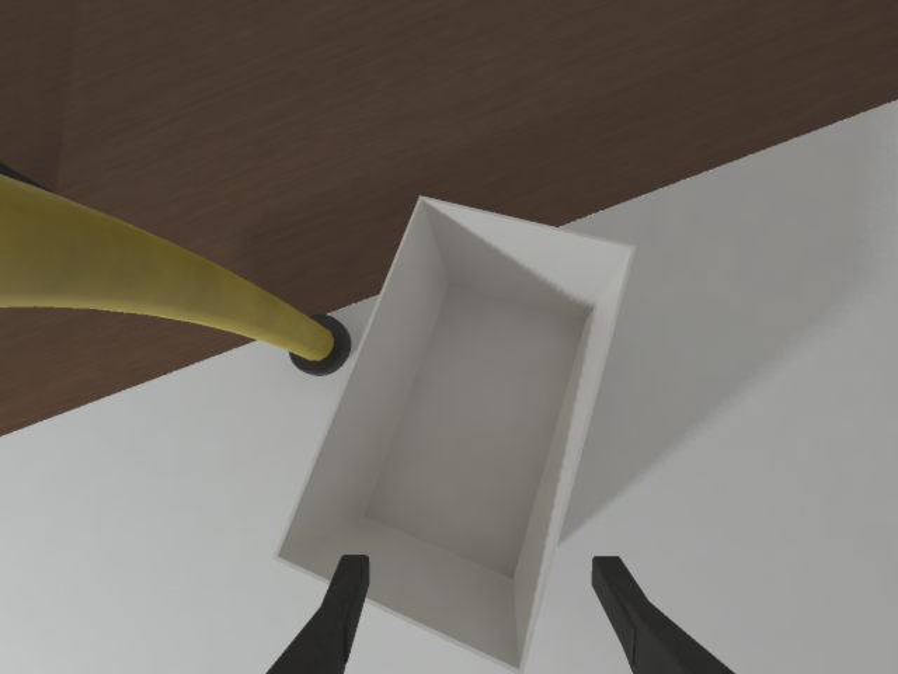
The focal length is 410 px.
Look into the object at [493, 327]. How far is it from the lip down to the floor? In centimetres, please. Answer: 21.4 centimeters
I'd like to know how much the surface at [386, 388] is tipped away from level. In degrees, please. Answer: 90°
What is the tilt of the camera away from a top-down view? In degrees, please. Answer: 17°
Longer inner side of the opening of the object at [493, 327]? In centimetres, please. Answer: 34.2 centimeters
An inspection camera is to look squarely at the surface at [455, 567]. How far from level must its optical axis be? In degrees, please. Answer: 0°
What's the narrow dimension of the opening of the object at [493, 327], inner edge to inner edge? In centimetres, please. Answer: 20.2 centimeters
